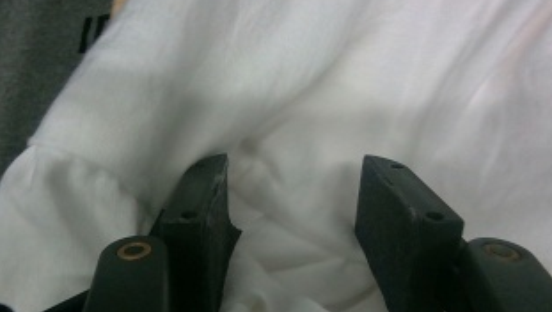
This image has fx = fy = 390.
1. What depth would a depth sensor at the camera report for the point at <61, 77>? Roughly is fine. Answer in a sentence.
The camera is 992 mm from the point at <61, 77>.
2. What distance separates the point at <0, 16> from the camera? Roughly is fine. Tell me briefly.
1130 mm.
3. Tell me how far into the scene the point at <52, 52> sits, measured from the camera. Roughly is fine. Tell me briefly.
1034 mm, roughly.
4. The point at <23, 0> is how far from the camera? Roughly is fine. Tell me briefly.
Close to 1136 mm.
